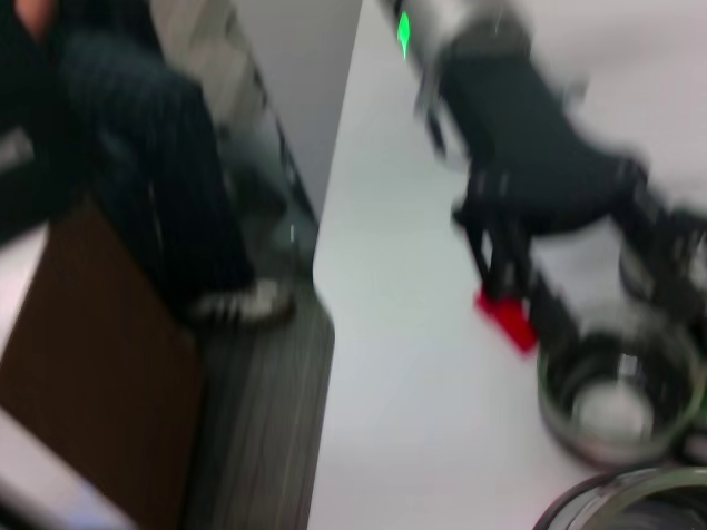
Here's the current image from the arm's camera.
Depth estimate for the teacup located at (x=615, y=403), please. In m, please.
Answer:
0.366m
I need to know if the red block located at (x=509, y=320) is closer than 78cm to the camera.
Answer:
Yes
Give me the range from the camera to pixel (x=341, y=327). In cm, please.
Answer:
44.1cm
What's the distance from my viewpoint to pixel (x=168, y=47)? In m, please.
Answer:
2.290m
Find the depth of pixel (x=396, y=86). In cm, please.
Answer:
58.5cm
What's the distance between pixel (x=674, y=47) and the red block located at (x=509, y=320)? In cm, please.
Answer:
28.7cm
